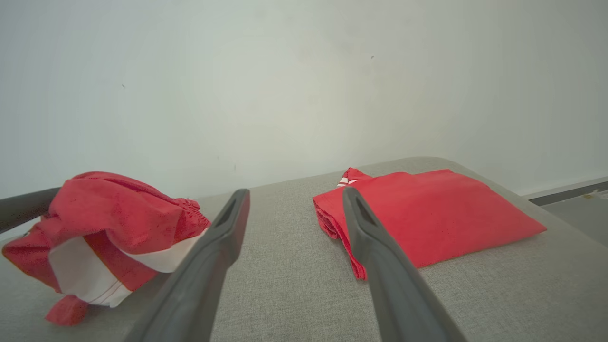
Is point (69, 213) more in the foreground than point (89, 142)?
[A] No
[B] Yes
B
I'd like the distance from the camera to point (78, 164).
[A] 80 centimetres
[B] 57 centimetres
B
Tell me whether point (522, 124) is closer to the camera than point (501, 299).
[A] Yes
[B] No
B
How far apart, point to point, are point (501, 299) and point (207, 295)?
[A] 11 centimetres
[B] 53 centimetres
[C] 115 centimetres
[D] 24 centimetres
D
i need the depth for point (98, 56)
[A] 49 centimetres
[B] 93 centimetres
A
